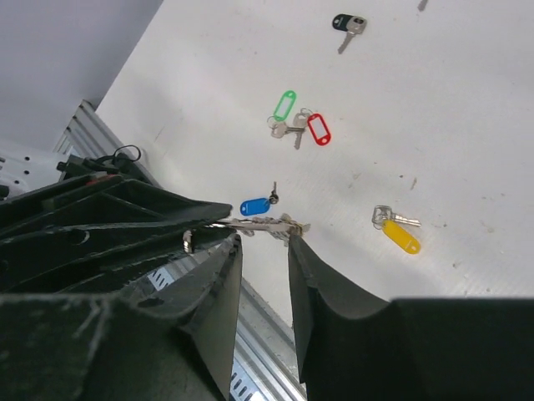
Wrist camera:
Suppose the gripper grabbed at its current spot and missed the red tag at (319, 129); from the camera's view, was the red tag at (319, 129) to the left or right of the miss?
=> Right
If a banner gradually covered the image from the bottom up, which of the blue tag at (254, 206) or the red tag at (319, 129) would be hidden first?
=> The blue tag
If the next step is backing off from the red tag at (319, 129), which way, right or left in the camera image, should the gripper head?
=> Left
